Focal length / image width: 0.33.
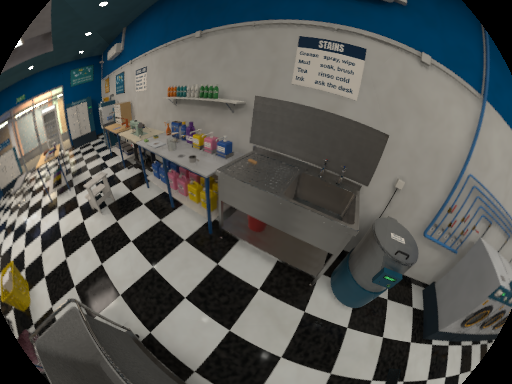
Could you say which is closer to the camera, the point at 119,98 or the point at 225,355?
the point at 225,355

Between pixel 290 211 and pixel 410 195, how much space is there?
122.7 cm

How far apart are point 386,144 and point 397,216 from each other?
752 millimetres

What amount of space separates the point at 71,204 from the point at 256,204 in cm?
337.0

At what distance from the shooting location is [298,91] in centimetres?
130.7

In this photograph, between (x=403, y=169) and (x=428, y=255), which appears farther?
(x=428, y=255)

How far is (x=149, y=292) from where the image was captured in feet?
3.927

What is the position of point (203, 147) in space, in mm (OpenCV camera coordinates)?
(-605, -513, 1845)

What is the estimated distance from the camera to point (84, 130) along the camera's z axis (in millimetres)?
3696

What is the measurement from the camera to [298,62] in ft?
3.800

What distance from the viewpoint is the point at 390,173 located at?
3.902 feet

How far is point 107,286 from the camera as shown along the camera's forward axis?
3.512 ft

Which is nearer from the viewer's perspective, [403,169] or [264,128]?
[403,169]

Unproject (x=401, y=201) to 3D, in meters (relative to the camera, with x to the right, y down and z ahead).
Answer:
(1.408, 0.092, 1.216)

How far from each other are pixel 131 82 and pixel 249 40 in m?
3.167

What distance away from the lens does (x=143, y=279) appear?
1.285 metres

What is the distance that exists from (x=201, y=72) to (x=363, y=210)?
8.032 ft

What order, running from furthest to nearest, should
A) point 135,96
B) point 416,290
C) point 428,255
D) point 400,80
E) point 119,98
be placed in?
1. point 119,98
2. point 135,96
3. point 416,290
4. point 428,255
5. point 400,80

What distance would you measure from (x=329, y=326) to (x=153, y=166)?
9.976ft

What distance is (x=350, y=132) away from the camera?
1.245 metres

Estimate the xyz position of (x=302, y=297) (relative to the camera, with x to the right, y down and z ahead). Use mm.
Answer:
(457, 1036, 1401)

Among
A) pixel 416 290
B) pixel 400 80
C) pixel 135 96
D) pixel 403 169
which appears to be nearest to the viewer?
pixel 400 80

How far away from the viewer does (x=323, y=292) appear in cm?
144.6
